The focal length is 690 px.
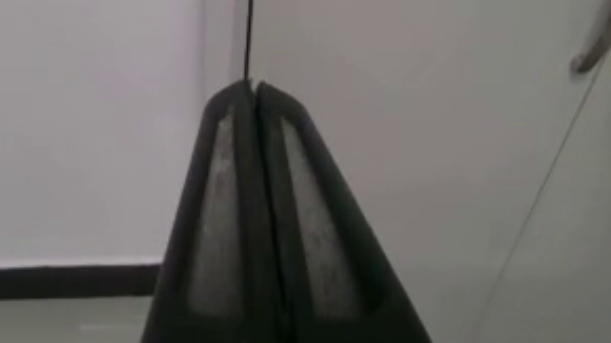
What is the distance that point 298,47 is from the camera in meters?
0.485

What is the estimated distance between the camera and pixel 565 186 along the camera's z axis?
25.58 inches

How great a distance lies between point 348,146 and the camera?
563mm

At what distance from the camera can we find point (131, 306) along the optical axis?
108.4cm

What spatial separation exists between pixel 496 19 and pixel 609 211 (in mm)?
270

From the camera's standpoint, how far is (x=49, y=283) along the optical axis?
105.2 centimetres

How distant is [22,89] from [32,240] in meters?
0.281

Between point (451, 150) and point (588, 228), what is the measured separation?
0.194 m

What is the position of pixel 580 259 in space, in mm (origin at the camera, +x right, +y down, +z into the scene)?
(267, 86, 734)

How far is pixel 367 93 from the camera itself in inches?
20.85

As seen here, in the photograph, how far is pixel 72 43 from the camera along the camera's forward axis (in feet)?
2.579

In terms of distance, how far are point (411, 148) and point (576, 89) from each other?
5.25 inches

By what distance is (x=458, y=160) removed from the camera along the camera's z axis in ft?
1.976

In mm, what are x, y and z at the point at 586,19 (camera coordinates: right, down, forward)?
(200, -111, 528)

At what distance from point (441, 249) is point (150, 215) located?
47.9 centimetres

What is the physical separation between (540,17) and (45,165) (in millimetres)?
658

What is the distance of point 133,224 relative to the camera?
1.009 meters

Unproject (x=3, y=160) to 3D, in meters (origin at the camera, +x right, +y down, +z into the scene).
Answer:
(-0.412, -0.013, 0.882)
